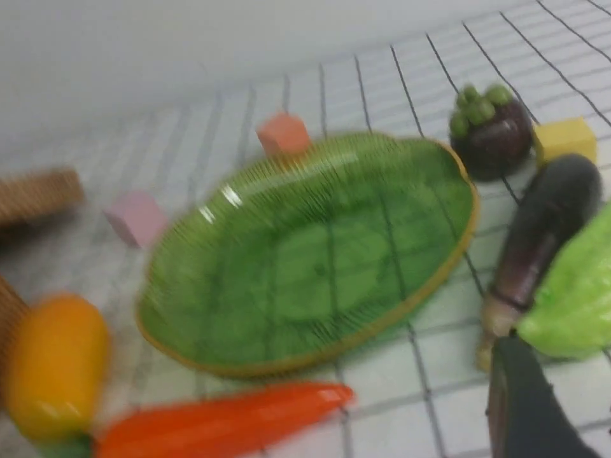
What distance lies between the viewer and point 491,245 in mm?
385

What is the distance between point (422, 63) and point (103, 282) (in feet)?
1.435

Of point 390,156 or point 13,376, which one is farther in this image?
point 390,156

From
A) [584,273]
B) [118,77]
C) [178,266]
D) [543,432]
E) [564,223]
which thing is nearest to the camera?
[543,432]

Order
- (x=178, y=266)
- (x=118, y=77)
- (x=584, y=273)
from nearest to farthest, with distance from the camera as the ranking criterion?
(x=584, y=273)
(x=178, y=266)
(x=118, y=77)

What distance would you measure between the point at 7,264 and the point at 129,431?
0.376 meters

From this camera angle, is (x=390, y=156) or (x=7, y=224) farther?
(x=7, y=224)

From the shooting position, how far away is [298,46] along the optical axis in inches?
31.92

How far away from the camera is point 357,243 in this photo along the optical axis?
443 millimetres

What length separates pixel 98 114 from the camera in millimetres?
881

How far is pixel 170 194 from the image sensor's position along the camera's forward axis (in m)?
0.627

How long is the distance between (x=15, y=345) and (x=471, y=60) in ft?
1.749

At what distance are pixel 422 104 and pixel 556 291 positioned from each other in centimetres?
36.0

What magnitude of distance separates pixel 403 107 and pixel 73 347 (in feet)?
1.295

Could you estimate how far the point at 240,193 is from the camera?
1.672 feet

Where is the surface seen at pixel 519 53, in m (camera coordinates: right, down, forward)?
(0.235, -0.192, 0.623)

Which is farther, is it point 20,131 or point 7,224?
point 20,131

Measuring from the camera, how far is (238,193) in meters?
0.509

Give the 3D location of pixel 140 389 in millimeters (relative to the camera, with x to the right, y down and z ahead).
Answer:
(-112, 110, 403)

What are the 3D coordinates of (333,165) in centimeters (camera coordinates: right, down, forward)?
(2.5, -5.5, 50.2)

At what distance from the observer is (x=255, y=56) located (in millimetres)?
822

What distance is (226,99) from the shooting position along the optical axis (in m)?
0.807

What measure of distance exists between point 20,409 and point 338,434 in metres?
0.199
